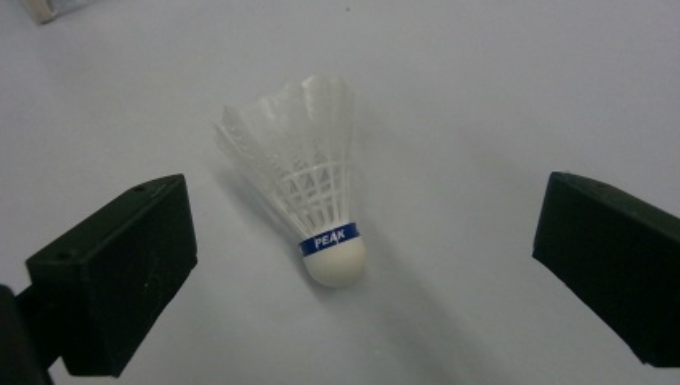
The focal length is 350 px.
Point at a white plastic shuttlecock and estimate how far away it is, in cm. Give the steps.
Position in the image: (286, 135)
Opposite edges: (276, 91), (347, 284)
Size in pixels = √((347 - 276)² + (284 - 91)²) = 206 px
True size ≈ 8.0 cm
Depth = focal length × true size / size in pixels = 350 × 8.0 / 206 = 13.6 cm
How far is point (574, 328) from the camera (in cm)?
14.4
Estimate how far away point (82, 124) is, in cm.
19.5
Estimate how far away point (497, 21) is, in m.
0.225
